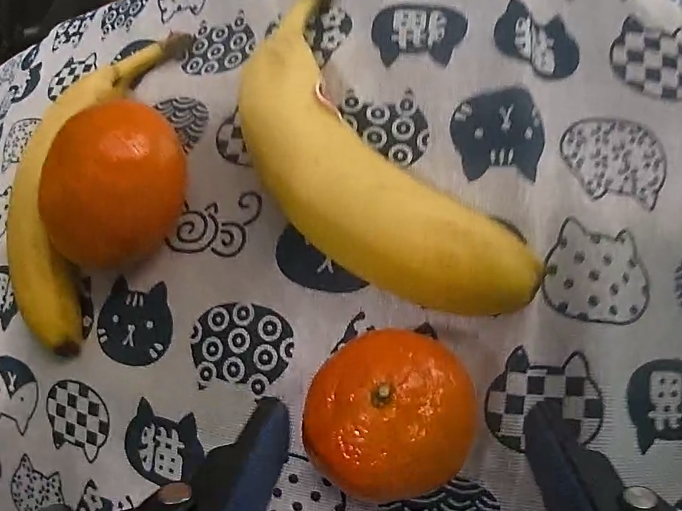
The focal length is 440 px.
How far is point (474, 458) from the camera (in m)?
0.13
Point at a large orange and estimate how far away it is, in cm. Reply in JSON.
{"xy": [391, 408], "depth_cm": 9.9}
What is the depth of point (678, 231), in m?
0.14
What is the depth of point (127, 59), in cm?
16.5
